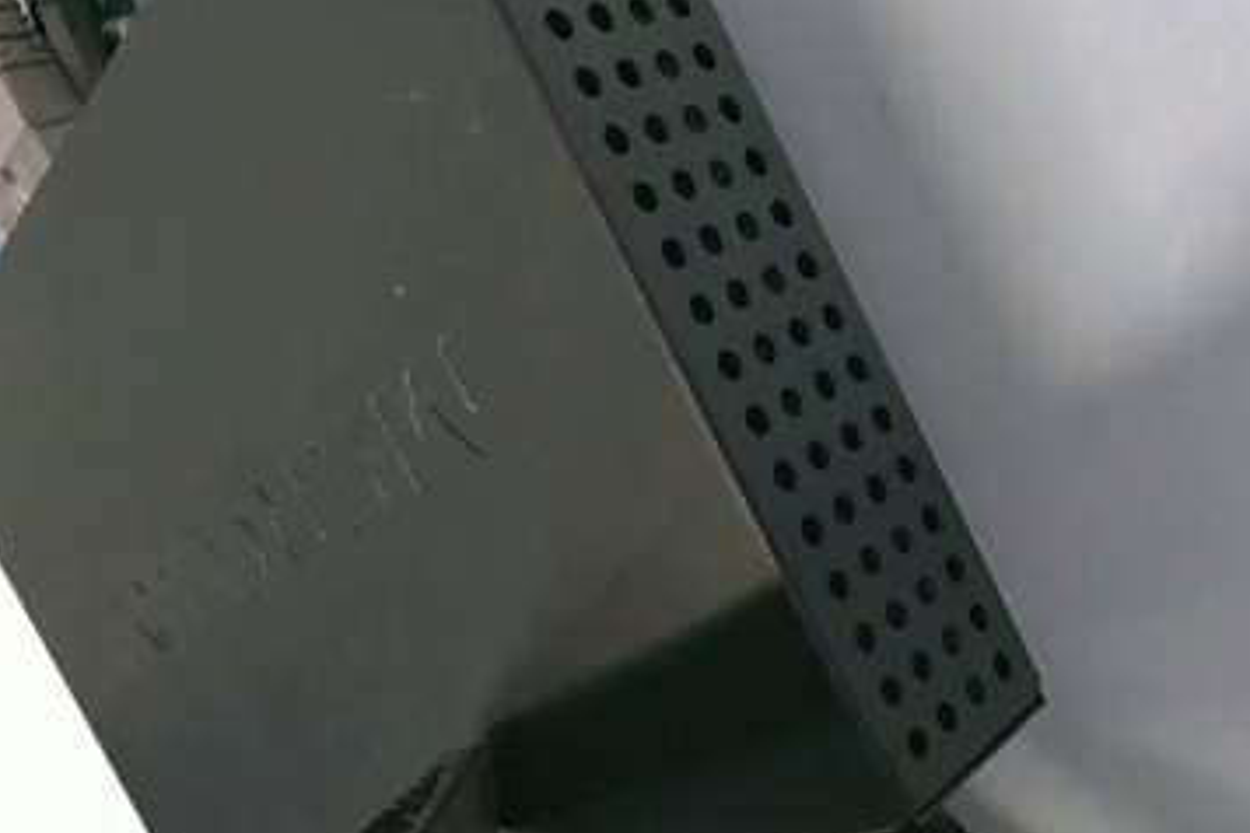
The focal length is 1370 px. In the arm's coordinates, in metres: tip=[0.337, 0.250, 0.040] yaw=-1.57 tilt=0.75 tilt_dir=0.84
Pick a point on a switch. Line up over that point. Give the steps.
Switch: pixel (348, 435)
Going straight down, the gripper lands at: (666, 775)
Error right in the picture ~ -0.032 m
Error up in the picture ~ 0.036 m
Picture right, in the arm's axes = (cos(yaw), sin(yaw)) = (cos(-1.57), sin(-1.57)) = (0.001, -1.000)
Picture up, in the arm's axes = (-sin(yaw), cos(yaw)) = (1.000, 0.001)
Move = error right * picture right + error up * picture up = -0.032 * (0.001, -1.000) + 0.036 * (1.000, 0.001) = (0.036, 0.032) m
Target = tip + move = (0.337, 0.250) + (0.036, 0.032) = (0.373, 0.282) m
Length of the move = sqrt(0.036**2 + 0.032**2) = 0.048 m
Lined up already (within 0.02 m)? 0.048 >= 0.02, so no
